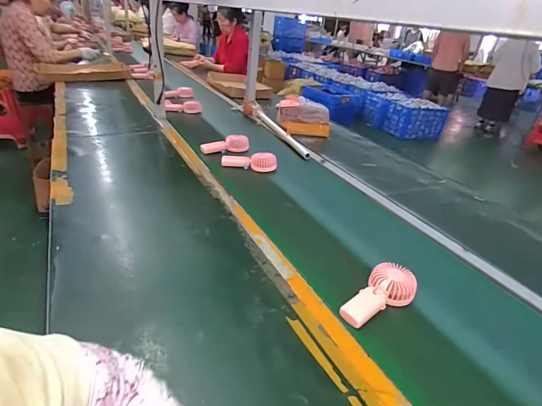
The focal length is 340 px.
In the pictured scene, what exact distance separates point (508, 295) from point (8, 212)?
2.108 metres

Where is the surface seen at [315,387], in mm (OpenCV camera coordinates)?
(65, 266, 494)

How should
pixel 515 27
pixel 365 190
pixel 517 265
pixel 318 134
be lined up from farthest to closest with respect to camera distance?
pixel 318 134 > pixel 365 190 > pixel 517 265 > pixel 515 27

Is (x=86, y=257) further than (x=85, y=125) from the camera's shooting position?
No

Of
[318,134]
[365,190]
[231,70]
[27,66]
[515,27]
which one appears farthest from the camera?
[231,70]

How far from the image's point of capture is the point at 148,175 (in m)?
1.027

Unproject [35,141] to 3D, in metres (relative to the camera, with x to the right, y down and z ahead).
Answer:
(-1.487, -0.390, 2.168)

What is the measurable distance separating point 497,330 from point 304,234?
51.1 centimetres

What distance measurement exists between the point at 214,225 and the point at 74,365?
0.507 m

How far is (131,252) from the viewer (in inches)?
27.79

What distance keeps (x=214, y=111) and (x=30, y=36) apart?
104.4cm

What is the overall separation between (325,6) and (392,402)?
583 mm

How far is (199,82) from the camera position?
88.72 inches

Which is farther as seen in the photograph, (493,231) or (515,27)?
(493,231)

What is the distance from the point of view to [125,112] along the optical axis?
1.522m

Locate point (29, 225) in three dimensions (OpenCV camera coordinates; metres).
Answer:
(-1.234, 0.114, 1.749)

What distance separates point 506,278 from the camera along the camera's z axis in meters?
0.779

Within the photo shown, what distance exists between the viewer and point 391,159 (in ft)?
4.647

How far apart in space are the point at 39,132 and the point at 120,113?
1340mm

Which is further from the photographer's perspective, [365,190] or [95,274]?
[365,190]

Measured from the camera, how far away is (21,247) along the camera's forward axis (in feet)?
5.471

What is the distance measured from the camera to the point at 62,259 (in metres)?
0.663

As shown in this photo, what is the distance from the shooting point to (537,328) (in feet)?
2.137
